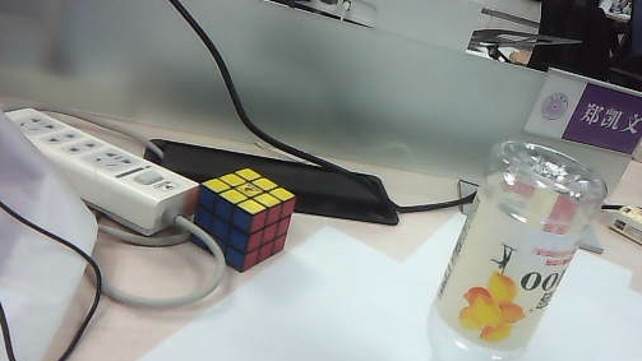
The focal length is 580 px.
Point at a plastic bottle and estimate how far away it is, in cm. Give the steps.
Location: (539, 198)
Edge pixels: (446, 269), (540, 316)
Apparent span = sqrt((540 - 446)**2 + (316 - 269)**2) = 105 px
True span ~ 5.9 cm
Distance = focal length * true span / apparent span = 580 * 5.9 / 105 = 32.6 cm
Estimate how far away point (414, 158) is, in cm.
75.8
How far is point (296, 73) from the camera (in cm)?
66.5
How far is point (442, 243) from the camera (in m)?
0.619
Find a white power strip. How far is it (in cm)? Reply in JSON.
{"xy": [139, 194], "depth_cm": 45.7}
